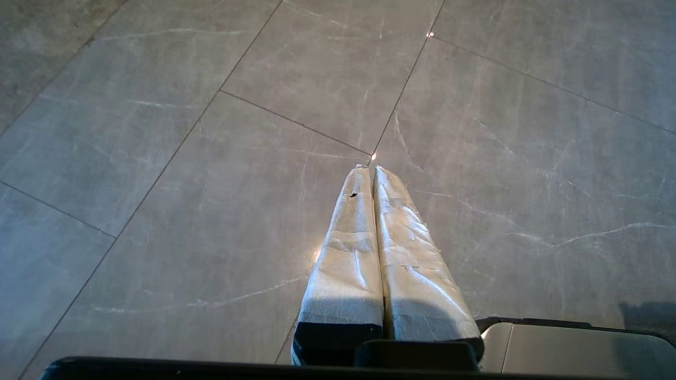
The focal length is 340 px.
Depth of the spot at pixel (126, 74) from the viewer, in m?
0.872

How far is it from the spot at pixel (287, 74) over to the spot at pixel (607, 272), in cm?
91.2

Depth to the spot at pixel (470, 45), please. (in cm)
97.6

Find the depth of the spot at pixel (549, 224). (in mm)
812

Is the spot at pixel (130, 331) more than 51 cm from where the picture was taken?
Yes

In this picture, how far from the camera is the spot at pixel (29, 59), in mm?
869

